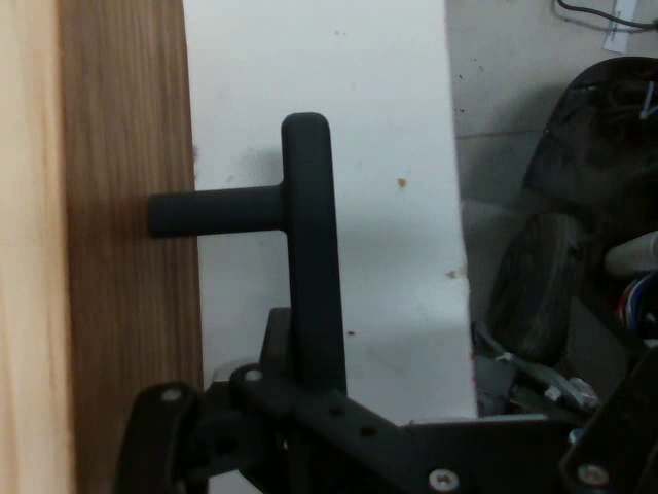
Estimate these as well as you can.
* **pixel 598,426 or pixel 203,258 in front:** pixel 598,426
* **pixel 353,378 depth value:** 23.1cm
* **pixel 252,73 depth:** 24.6cm
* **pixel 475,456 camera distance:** 10.8cm
